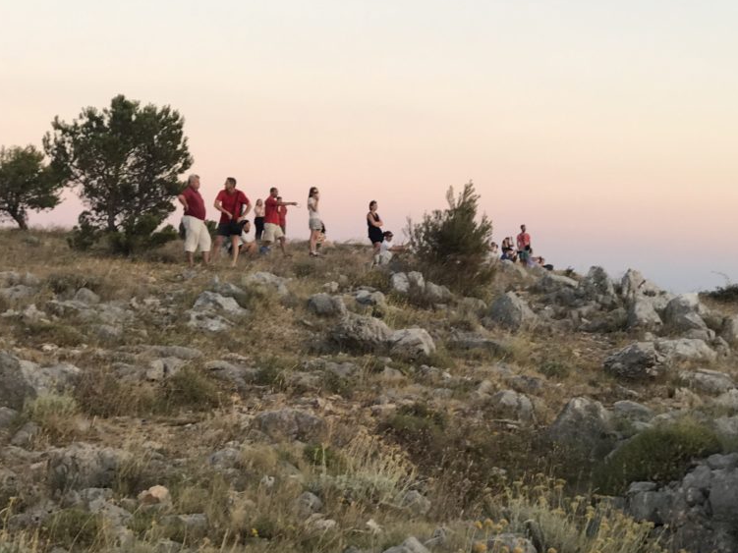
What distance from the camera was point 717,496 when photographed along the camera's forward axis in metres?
5.92

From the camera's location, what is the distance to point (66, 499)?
509cm

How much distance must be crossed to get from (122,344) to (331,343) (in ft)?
9.56

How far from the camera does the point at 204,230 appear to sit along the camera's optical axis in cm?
1731

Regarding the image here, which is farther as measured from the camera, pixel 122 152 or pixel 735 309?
pixel 122 152

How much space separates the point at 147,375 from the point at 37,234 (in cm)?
1998

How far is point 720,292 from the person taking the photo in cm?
2135

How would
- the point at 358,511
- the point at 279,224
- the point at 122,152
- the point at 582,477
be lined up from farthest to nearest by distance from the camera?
the point at 122,152 > the point at 279,224 > the point at 582,477 > the point at 358,511

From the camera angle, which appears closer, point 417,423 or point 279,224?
point 417,423

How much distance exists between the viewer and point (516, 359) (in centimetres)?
1197

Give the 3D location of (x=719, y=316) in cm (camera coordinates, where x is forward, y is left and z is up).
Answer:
(1613, -734, -84)

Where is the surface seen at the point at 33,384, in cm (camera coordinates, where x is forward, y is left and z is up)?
(741, 315, -102)

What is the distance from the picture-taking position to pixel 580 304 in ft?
55.2

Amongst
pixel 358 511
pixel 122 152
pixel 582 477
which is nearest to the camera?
pixel 358 511

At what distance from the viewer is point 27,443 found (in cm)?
640

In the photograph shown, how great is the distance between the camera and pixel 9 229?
28.6 m

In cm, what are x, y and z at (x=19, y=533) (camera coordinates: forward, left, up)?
(434, 193, -142)

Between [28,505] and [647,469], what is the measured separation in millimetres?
4917

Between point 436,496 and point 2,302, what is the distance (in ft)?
27.0

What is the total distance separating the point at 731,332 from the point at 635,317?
1.95 metres

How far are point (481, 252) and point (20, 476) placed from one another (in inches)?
504

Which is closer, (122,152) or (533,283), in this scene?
(533,283)

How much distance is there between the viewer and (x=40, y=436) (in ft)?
21.3
